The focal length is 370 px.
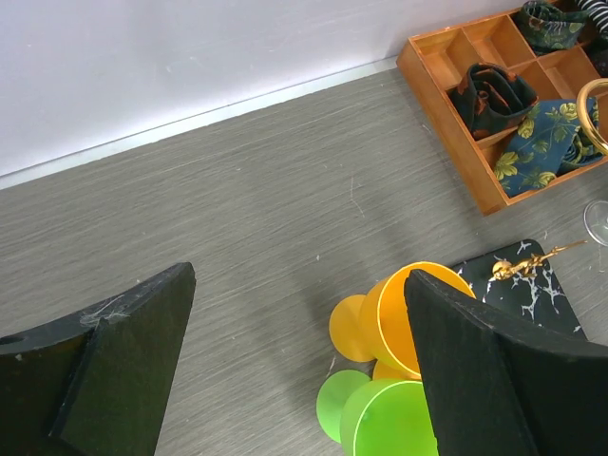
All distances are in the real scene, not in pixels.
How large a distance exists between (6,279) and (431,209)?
1.618 feet

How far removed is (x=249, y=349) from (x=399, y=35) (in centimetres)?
46.4

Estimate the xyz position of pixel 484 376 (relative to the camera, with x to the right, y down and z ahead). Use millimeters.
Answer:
(41, 34, 85)

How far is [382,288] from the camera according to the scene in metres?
0.270

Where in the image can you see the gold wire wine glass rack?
[513,269]

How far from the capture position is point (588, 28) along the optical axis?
52.9 centimetres

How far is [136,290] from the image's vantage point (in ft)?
0.364

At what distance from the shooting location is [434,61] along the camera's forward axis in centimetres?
55.0

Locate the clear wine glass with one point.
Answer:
(598, 223)

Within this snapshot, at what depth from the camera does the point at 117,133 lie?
1.465ft

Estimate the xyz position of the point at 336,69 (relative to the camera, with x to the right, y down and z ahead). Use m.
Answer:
(0.046, -0.225, 0.523)

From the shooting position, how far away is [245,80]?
1.526 ft

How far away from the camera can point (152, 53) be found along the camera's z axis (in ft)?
1.199

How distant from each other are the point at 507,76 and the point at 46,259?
577 mm

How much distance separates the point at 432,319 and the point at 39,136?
1.472ft

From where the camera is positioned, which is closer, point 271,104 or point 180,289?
point 180,289

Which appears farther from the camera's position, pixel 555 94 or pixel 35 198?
pixel 555 94

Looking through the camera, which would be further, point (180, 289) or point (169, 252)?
point (169, 252)

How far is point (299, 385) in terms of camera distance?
39.8 cm
